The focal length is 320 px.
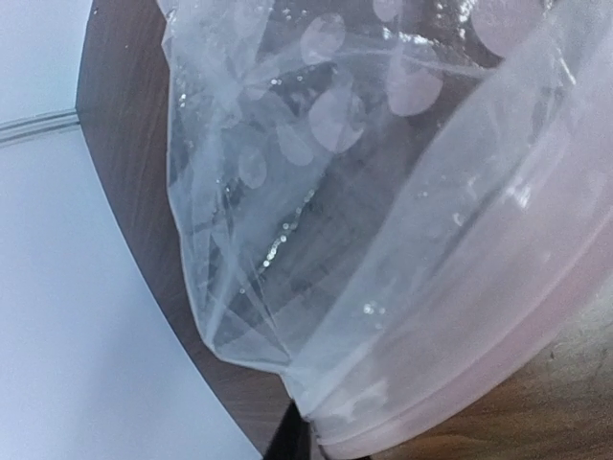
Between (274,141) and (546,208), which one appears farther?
(274,141)

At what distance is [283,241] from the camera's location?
186 millimetres

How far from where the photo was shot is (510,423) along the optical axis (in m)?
0.127

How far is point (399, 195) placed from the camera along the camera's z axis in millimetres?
134

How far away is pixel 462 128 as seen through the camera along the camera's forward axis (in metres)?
0.109

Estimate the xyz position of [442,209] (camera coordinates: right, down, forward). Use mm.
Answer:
(51, -12, 121)

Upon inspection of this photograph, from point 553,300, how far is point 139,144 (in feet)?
1.116

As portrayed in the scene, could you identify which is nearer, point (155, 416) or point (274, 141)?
point (274, 141)

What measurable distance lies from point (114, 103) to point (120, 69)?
4.6 centimetres

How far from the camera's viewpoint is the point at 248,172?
18.6 centimetres

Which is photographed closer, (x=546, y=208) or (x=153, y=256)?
(x=546, y=208)

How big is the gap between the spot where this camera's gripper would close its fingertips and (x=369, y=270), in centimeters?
7.5

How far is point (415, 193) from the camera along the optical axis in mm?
128

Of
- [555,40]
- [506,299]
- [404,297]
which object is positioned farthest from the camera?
[404,297]

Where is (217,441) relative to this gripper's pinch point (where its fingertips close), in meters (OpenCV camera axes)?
(-0.133, 0.221, 0.276)

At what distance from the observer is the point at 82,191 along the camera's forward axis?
0.429 m

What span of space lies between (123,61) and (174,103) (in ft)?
0.431

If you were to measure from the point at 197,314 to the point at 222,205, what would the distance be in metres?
0.138

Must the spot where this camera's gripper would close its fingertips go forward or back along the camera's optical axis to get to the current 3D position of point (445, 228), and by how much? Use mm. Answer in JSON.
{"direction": "forward", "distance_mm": 28}

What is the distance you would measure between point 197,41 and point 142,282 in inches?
13.63

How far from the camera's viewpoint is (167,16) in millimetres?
191

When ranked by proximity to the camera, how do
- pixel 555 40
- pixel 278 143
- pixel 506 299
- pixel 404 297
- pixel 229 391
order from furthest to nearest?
1. pixel 229 391
2. pixel 278 143
3. pixel 404 297
4. pixel 506 299
5. pixel 555 40

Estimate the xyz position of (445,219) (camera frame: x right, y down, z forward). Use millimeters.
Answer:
(52, -8, 120)

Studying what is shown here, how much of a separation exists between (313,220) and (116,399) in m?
0.370

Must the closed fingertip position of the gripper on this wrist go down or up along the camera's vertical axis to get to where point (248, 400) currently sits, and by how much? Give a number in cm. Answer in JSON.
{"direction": "down", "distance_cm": 11.3}

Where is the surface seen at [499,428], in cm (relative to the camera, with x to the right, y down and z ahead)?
(9.8, 10.0, 13.2)

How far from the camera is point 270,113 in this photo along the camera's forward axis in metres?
0.164
